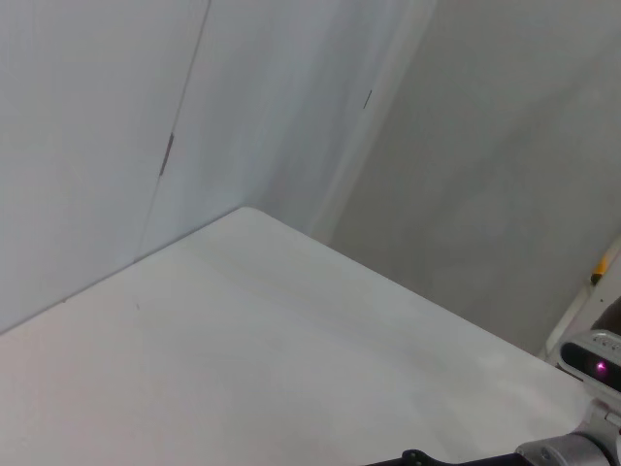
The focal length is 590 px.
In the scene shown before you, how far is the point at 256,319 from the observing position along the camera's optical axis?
631 millimetres

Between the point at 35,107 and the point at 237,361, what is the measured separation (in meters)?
0.295

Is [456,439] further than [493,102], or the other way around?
[493,102]

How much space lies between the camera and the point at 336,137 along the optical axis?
110.2cm

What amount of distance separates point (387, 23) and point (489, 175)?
578 mm

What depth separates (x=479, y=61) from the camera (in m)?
1.358

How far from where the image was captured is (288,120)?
80.8cm

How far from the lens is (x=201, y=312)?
1.981ft

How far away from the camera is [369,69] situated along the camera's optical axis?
41.40 inches

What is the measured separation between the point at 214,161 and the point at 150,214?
106mm

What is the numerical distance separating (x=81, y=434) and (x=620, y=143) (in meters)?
1.308

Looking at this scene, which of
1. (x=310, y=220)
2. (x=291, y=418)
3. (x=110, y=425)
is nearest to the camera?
(x=110, y=425)

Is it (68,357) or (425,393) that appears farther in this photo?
(425,393)

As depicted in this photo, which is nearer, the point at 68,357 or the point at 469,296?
the point at 68,357

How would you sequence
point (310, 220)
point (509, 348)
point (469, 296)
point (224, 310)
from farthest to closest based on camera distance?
point (469, 296) > point (310, 220) > point (509, 348) > point (224, 310)

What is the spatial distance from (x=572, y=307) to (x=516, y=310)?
0.444 ft

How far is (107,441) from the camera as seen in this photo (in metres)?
0.428

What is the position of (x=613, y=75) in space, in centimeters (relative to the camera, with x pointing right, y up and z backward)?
(67.0, 34.8, -129.3)

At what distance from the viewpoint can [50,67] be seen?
35.8 centimetres

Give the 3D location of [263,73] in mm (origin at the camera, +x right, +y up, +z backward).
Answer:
(-45, 176, -642)

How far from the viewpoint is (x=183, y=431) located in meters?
0.463

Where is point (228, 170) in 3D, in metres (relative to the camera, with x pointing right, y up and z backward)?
(-0.092, 0.079, -0.712)

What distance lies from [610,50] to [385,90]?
48.7 cm
